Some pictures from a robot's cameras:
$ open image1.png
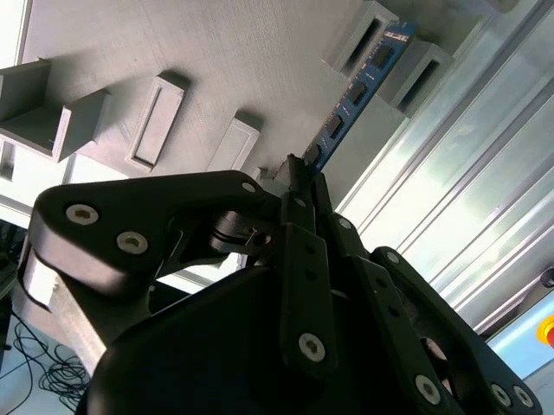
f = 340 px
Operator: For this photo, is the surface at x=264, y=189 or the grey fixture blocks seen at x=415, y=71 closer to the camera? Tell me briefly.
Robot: The surface at x=264, y=189 is in front.
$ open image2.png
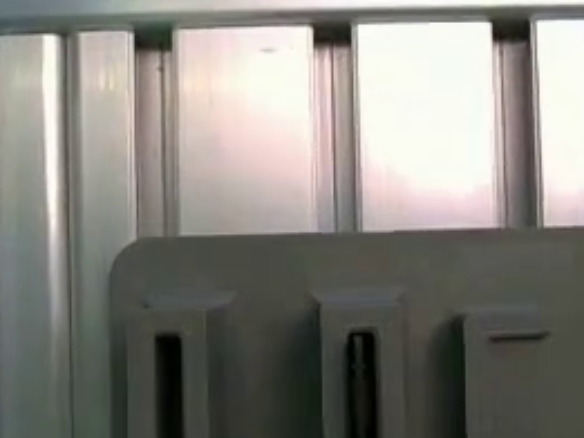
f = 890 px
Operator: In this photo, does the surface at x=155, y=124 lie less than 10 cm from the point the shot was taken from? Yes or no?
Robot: no
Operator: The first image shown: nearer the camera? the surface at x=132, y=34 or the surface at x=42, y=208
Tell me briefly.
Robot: The surface at x=42, y=208 is closer.
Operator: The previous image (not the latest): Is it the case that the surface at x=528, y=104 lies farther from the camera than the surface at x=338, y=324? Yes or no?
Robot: yes
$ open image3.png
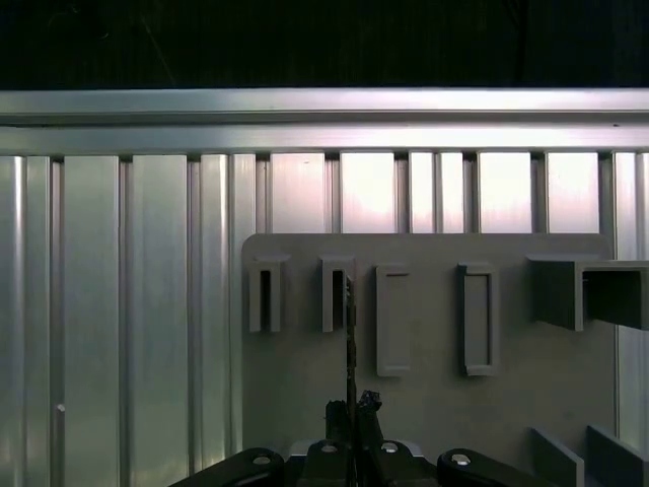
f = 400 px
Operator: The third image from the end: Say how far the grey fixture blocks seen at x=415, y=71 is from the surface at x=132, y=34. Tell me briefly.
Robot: Roughly 15.0 cm in a straight line.
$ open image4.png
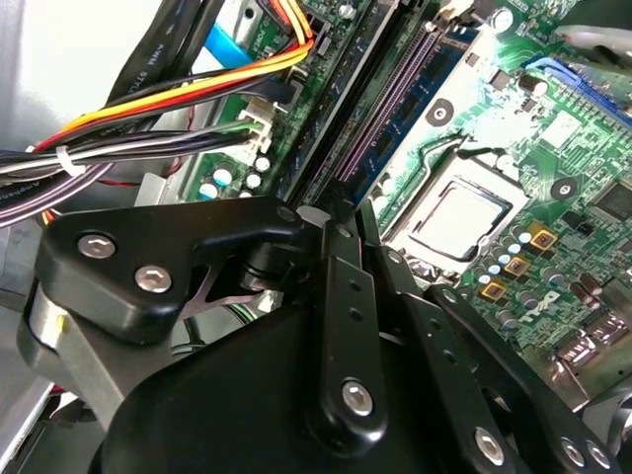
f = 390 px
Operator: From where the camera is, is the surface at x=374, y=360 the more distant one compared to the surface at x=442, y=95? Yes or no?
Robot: no
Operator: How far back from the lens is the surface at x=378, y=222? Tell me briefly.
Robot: 19.0 cm.
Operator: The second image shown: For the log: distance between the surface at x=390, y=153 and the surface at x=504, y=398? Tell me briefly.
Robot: 5.8 cm or so.
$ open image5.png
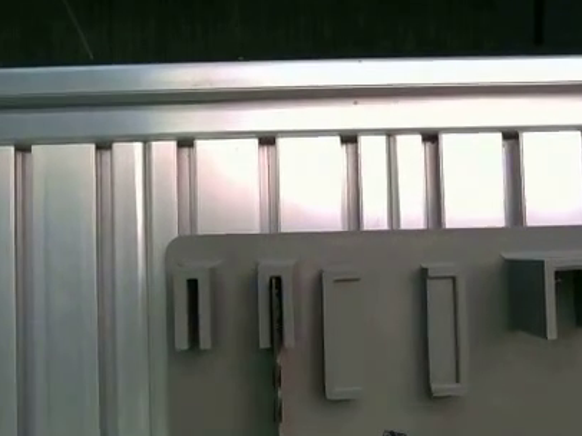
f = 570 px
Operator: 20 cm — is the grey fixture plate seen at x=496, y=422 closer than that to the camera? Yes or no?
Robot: no
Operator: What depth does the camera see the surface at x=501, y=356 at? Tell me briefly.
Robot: 26.6 cm from the camera.
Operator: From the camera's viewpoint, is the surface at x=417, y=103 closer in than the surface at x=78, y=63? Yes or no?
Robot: yes
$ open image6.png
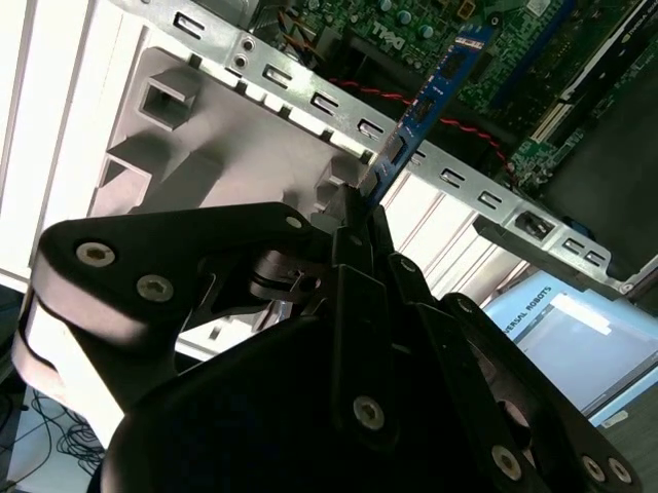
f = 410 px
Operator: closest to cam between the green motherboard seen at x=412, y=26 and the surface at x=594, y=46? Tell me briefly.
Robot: Going with the surface at x=594, y=46.
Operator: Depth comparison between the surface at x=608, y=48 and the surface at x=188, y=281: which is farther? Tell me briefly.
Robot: The surface at x=608, y=48, I'd say.
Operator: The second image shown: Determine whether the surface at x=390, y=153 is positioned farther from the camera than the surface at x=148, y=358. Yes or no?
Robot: yes
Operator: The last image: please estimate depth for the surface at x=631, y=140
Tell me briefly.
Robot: Roughly 28.9 cm.
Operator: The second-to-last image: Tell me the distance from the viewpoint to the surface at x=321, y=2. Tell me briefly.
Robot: Around 111.7 cm.
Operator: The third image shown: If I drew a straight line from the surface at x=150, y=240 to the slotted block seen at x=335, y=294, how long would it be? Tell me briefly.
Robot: Just about 11.0 cm.
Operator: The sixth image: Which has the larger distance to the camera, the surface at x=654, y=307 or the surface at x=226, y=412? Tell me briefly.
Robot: Farther: the surface at x=654, y=307
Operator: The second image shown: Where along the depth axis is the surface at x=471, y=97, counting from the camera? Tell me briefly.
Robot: Maybe 19.6 cm.
